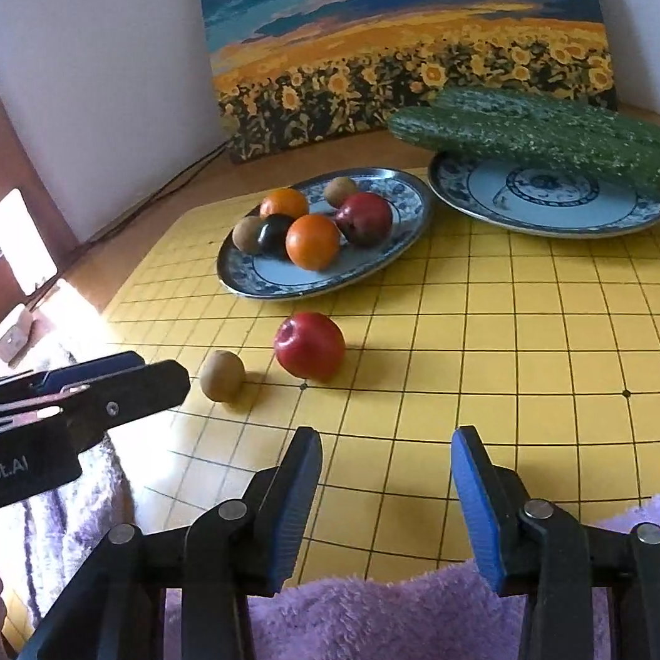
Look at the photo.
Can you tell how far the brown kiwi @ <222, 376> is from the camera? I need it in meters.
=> approximately 0.165 meters
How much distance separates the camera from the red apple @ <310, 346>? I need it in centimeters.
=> approximately 15.5 centimeters
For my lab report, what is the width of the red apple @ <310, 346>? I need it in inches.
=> approximately 1.2 inches
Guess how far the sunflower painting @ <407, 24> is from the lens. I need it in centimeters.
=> approximately 32.9 centimeters
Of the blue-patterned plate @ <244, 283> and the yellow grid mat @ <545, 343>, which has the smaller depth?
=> the yellow grid mat
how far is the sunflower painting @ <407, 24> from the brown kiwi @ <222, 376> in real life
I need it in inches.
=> approximately 16.4 inches
